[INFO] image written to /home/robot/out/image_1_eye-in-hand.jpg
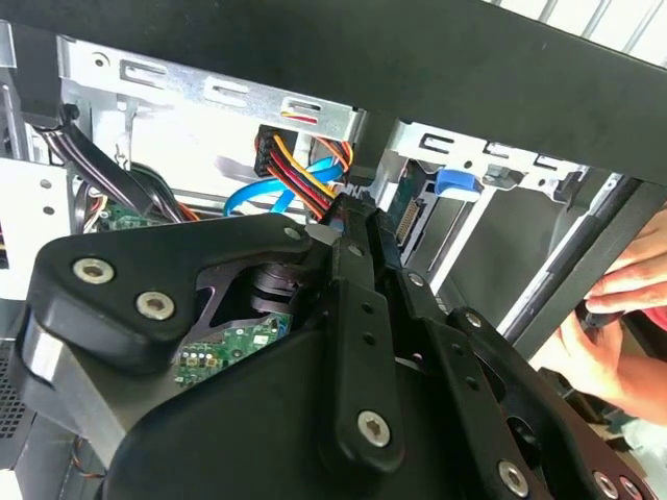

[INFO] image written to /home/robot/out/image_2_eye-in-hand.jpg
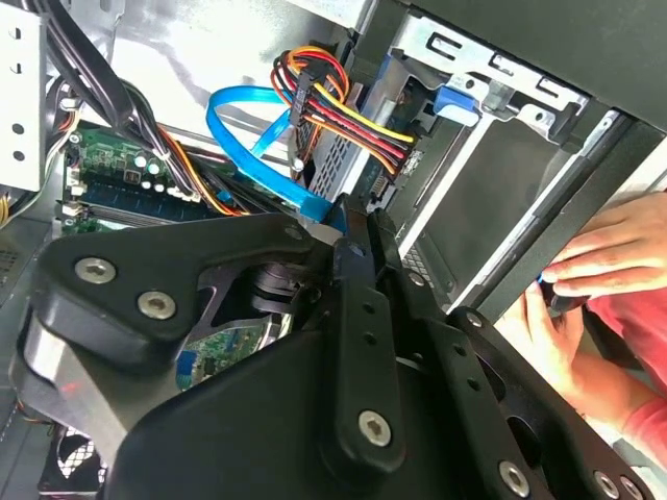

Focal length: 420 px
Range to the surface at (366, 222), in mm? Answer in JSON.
{"answer_mm": 142}
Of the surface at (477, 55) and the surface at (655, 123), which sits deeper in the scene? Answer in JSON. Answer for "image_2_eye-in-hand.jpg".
{"answer": "surface at (655, 123)"}
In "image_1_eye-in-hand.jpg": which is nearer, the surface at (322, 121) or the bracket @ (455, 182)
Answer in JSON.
{"answer": "surface at (322, 121)"}
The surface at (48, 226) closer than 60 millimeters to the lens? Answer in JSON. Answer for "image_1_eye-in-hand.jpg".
{"answer": false}
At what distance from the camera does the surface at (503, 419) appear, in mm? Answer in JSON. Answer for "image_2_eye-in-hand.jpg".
{"answer_mm": 77}
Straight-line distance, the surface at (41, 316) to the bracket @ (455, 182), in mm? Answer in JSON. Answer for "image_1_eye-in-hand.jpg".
{"answer_mm": 139}
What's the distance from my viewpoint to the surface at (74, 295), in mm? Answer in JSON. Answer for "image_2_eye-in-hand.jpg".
{"answer_mm": 63}
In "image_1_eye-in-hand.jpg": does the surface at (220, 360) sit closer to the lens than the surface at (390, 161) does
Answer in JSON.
{"answer": false}
